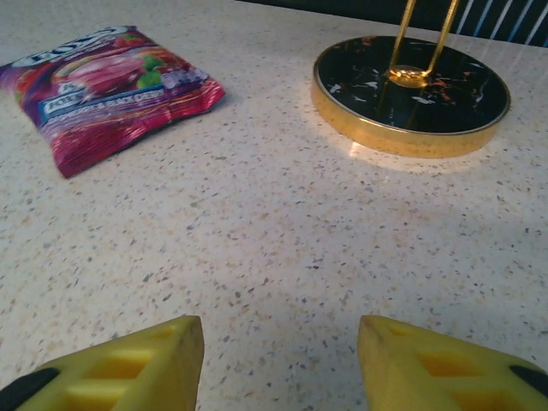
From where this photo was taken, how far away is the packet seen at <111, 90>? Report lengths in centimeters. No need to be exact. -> 23 centimeters or so.
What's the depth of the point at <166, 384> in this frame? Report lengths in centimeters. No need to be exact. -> Estimated at 7 centimeters.
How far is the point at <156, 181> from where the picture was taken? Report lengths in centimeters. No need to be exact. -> Roughly 22 centimeters from the viewpoint.
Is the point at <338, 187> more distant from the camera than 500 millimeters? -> Nope.
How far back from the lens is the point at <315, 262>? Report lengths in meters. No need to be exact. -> Around 0.18 meters.
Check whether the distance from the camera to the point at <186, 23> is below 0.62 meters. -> Yep.
